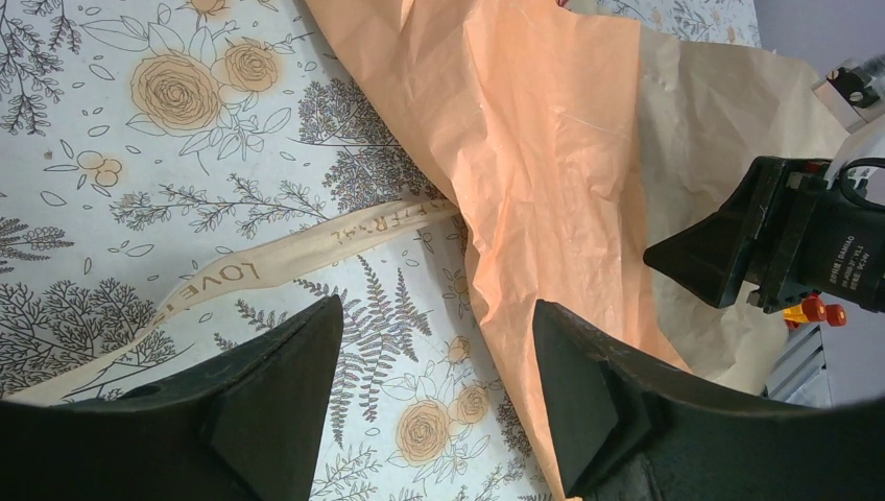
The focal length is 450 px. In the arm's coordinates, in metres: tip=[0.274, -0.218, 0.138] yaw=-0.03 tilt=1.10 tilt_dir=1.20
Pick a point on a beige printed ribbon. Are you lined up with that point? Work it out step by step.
Beige printed ribbon: pixel (262, 266)
Where the gripper would land if it went straight down: (316, 310)
Offset right in the picture: about -0.031 m
Offset up in the picture: about 0.023 m
Picture right, in the arm's axes = (cos(yaw), sin(yaw)) = (cos(-0.03), sin(-0.03)) = (1.000, -0.030)
Picture up, in the arm's axes = (-sin(yaw), cos(yaw)) = (0.030, 1.000)
Move = offset right * picture right + offset up * picture up = -0.031 * (1.000, -0.030) + 0.023 * (0.030, 1.000) = (-0.030, 0.024) m
New position = tip + move = (0.274, -0.218) + (-0.030, 0.024) = (0.244, -0.194) m
Distance to move = sqrt((-0.030)^2 + 0.024^2) = 0.038 m
Lined up (within 0.02 m)? 0.038 >= 0.02, so no
